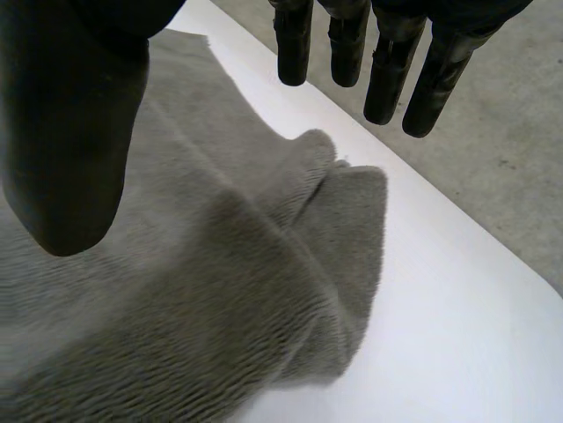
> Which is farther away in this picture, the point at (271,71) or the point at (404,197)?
The point at (271,71)
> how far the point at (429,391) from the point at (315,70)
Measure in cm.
61.7 cm
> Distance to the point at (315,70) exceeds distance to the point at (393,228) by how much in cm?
28.0 cm
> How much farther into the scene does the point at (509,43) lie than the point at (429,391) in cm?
27.0 cm
